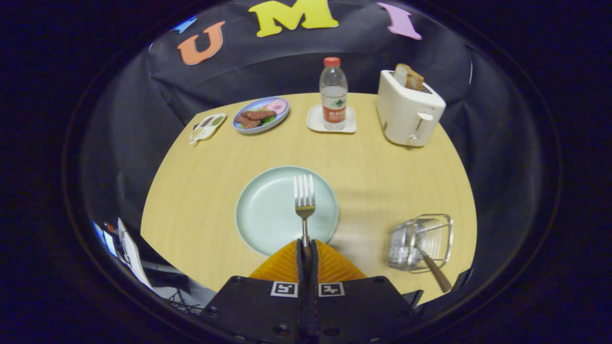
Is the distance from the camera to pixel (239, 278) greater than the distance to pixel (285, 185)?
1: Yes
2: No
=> 2
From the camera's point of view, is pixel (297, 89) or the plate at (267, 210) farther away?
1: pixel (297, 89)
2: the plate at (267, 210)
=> 1
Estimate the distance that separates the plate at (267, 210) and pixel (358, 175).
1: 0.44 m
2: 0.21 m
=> 2
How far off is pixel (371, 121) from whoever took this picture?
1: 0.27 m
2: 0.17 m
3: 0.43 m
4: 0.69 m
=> 3
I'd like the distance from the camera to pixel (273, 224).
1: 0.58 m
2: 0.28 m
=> 2
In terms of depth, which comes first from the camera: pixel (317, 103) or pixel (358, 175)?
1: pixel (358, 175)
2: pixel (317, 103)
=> 1
